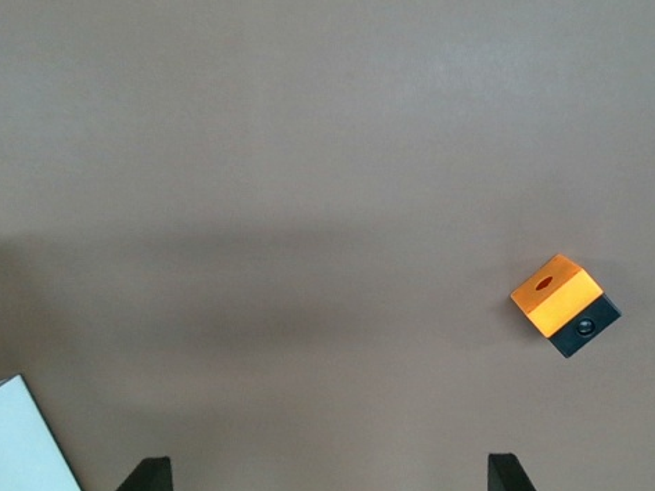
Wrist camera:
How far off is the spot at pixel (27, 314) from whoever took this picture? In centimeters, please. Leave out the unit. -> 64.7
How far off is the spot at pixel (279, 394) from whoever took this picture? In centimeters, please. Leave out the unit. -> 63.9
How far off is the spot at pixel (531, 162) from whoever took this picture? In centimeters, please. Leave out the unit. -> 55.7
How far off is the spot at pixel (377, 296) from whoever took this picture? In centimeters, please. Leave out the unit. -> 60.2
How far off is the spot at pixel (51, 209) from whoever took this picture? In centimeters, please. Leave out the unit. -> 61.8
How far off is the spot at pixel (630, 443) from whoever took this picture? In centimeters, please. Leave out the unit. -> 60.9
